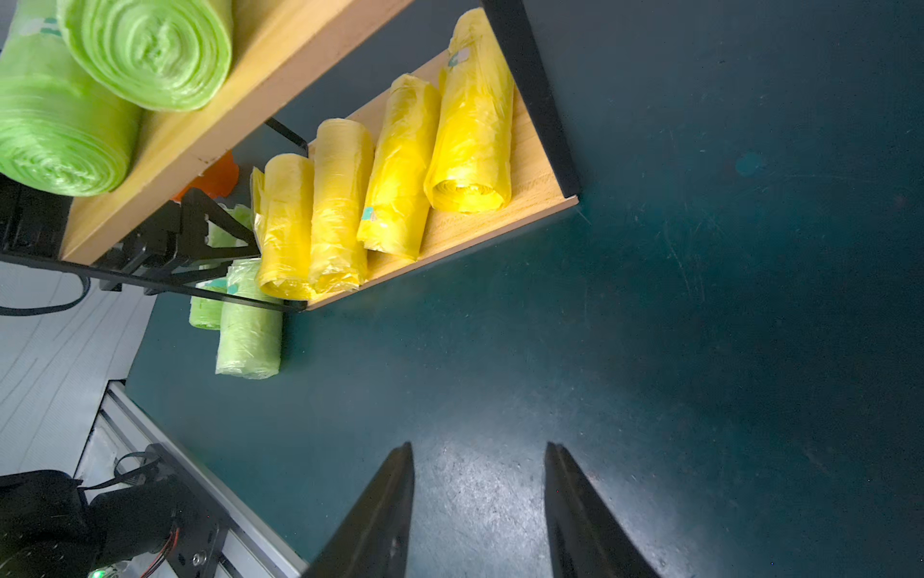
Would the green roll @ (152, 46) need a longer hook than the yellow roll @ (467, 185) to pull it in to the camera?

no

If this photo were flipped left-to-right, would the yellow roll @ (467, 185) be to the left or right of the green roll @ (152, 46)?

left

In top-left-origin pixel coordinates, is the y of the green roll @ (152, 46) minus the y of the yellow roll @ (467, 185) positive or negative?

negative

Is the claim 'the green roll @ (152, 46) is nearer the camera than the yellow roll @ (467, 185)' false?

no

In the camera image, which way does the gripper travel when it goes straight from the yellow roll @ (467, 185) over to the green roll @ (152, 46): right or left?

left

